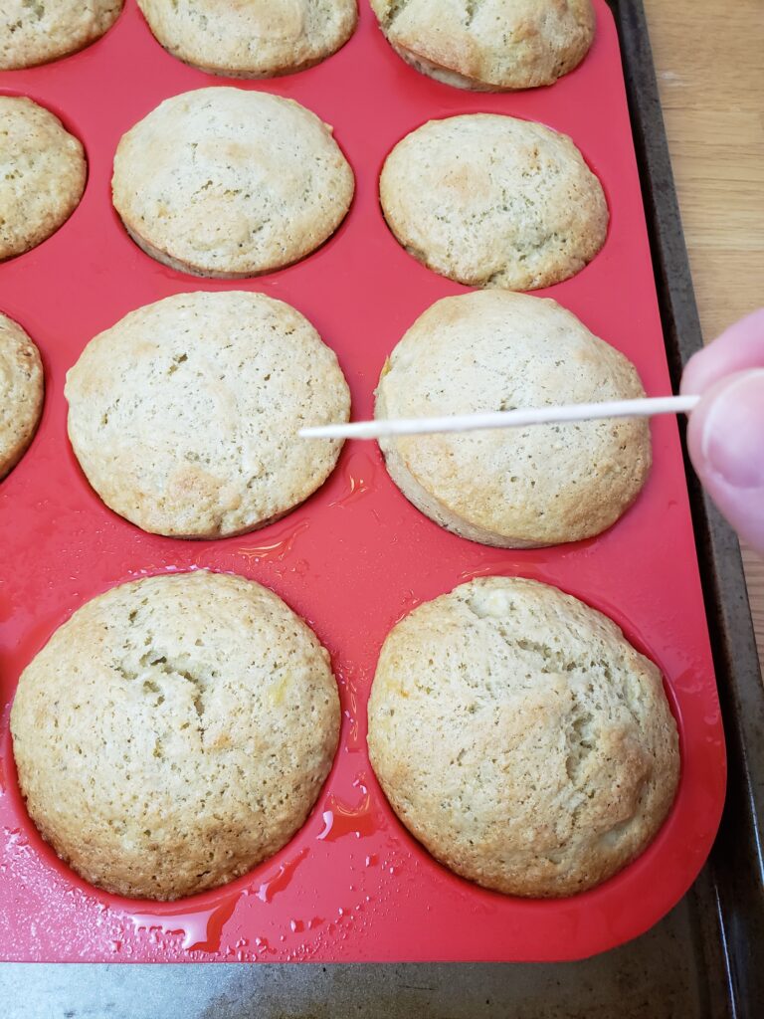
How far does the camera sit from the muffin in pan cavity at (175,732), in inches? 8.0in.
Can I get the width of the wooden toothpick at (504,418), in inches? 0.1in.
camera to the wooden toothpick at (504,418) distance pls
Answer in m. 0.167m.
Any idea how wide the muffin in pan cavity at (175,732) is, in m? 0.061m.
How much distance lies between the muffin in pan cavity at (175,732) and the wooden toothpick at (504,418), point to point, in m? 0.085m.
